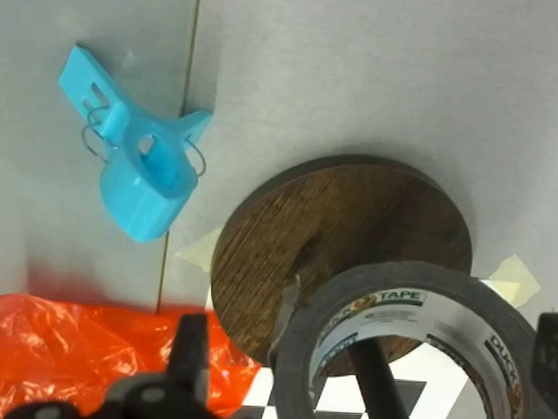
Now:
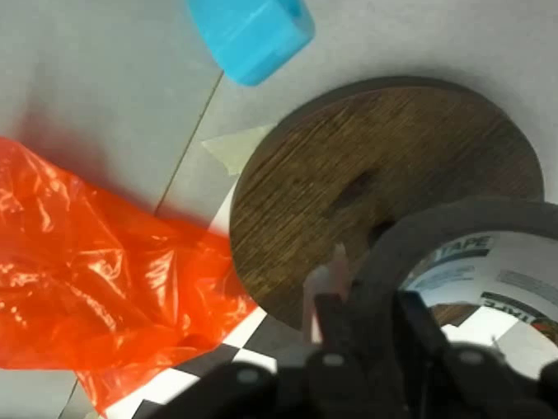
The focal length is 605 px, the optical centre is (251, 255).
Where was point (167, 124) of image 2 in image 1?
[144, 248]
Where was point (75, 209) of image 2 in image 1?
[83, 328]
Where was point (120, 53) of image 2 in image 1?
[91, 208]
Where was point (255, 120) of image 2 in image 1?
[209, 225]
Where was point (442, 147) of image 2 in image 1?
[364, 206]
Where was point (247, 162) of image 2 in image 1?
[213, 254]
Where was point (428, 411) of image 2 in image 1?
on the gripper
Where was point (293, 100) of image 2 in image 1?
[234, 203]
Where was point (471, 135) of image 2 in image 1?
[383, 192]
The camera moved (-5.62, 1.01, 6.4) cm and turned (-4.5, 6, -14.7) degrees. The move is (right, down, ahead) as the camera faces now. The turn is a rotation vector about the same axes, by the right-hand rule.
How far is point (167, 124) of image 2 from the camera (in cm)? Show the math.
Same point in image 1: (144, 248)
Lens distortion: small
With the camera's turn undone = (144, 248) rotated by (4.5, -6, 14.7) degrees = (89, 164)
Parallax in x = 89 − 167 = -78 px
Pixels from centre = 89 − 251 = -162 px
Depth = (focal length × move right − pixels from centre × move ahead) / parallax = (605 × (-5.62) − (-162) × 6.4) / (-78) = (-3400.1 − (-1036.8)) / (-78) = -2363.3 / (-78) = 30.3 cm
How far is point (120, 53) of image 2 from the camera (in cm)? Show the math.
Same point in image 1: (91, 208)
Lens distortion: small
With the camera's turn undone = (91, 208) rotated by (4.5, -6, 14.7) degrees = (44, 109)
Parallax in x = 44 − 120 = -76 px
Pixels from centre = 44 − 251 = -207 px
Depth = (focal length × move right − pixels from centre × move ahead) / parallax = (605 × (-5.62) − (-207) × 6.4) / (-76) = (-3400.1 − (-1324.8)) / (-76) = -2075.3 / (-76) = 27.3 cm
